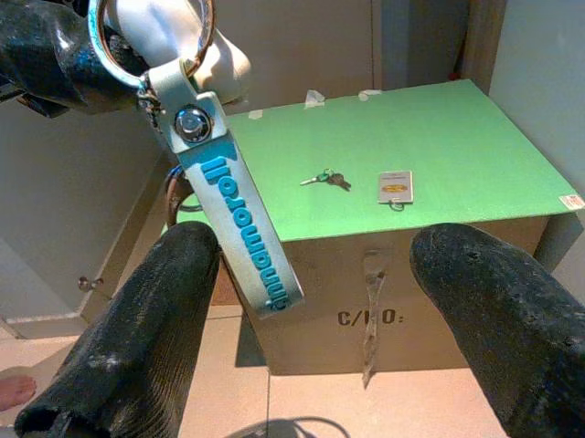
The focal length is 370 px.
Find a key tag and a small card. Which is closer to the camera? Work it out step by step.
Key tag: pixel (187, 118), depth ≈ 7.9 cm
Small card: pixel (395, 184), depth ≈ 56.8 cm
Depths: 7.9 < 56.8
Closer to the camera: key tag
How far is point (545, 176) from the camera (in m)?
0.532
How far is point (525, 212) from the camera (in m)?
0.490
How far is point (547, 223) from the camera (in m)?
0.561
